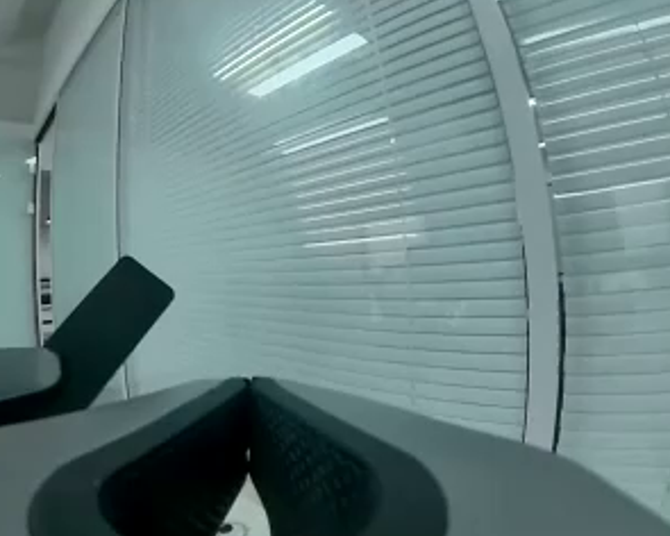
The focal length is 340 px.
Prompt: Checking: how far is the handset located at (107, 319) from pixel (539, 389), in inches? Format: JSON
Response: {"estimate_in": 16.6}

Prompt: Where along the depth axis is the handset located at (107, 319), counting from the camera, in inches? Format: JSON
Response: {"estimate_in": 7.4}

Prompt: What is the distance between pixel (253, 135) and pixel (78, 257), measured point to point, in inches? Format: JSON
Response: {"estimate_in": 46.1}

Prompt: Looking at this photo, what's the depth of pixel (548, 169), in inches? Format: JSON
Response: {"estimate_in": 14.5}

Prompt: Work out which of pixel (471, 296) and pixel (78, 257) is closer to the camera. Format: JSON
Response: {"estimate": "pixel (471, 296)"}

